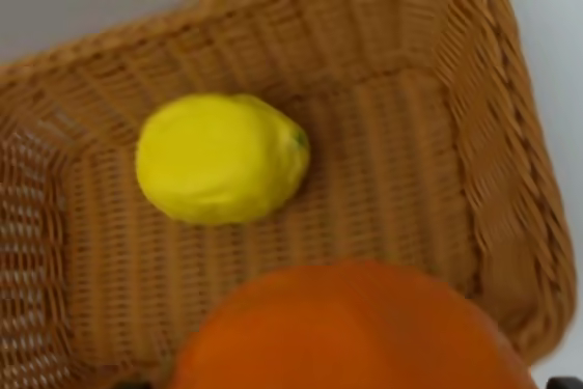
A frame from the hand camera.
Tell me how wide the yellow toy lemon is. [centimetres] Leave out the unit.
8.1
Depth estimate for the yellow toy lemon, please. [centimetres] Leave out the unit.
28.9
